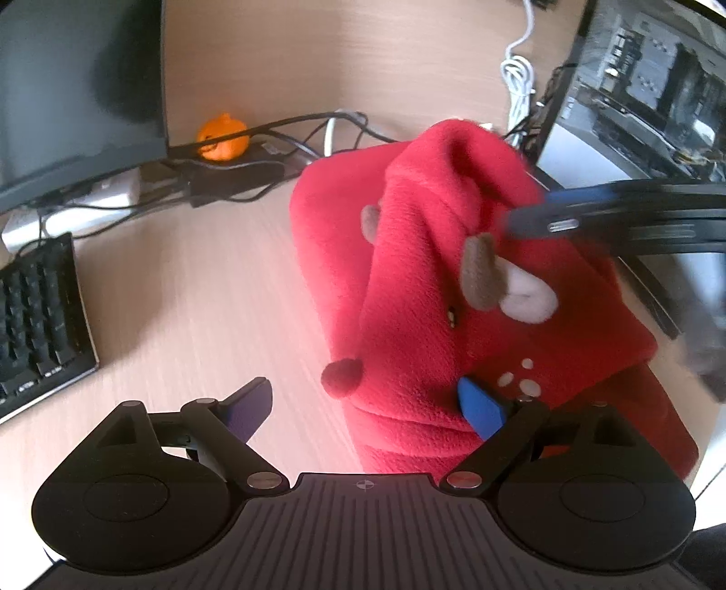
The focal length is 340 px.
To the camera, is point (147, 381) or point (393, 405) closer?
point (393, 405)

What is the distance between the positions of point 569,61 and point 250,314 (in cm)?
51.9

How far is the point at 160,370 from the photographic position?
0.192 meters

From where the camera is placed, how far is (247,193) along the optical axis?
0.334 metres

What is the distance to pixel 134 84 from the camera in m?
0.159

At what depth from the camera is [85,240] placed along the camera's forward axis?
9.87 inches

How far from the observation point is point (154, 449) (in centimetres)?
6.3

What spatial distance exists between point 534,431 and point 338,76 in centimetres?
40.0

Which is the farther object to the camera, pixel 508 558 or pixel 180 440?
pixel 180 440

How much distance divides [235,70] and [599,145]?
50.7 cm

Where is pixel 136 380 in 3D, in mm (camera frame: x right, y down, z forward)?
(-148, 50, 182)

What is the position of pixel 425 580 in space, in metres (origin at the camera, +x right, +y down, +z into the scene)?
(0.009, 0.040, 0.037)

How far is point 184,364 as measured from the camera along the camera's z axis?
0.200m

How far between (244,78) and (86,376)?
1.043 feet

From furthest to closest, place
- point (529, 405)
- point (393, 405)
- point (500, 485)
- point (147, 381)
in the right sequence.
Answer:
point (147, 381), point (393, 405), point (529, 405), point (500, 485)

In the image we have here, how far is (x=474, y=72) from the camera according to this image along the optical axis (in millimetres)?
388

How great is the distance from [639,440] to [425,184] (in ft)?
0.471

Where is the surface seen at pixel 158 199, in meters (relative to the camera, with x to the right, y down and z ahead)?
(-0.215, -0.107, 0.297)

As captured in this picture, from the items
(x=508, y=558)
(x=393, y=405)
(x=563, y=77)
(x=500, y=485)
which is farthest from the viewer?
(x=563, y=77)

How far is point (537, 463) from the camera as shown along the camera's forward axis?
0.205ft

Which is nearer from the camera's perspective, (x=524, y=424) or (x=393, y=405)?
(x=524, y=424)

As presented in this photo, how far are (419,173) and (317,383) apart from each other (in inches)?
5.45

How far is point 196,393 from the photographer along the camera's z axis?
0.189 meters
